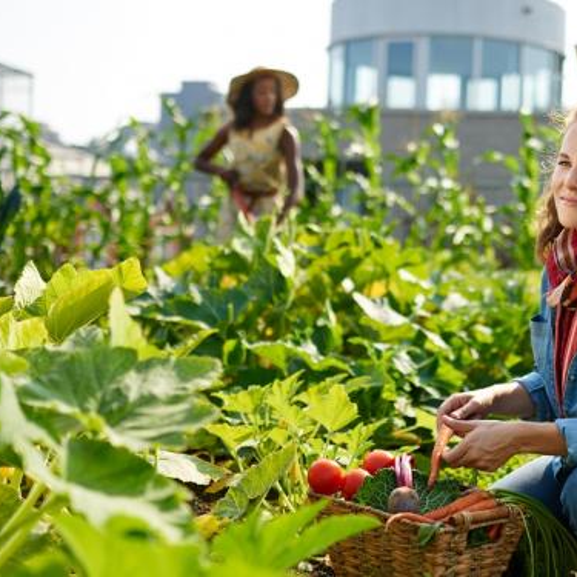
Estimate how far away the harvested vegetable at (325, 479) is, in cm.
226.6
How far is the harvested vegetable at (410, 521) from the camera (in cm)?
199.5
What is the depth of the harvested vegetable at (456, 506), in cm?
207.2
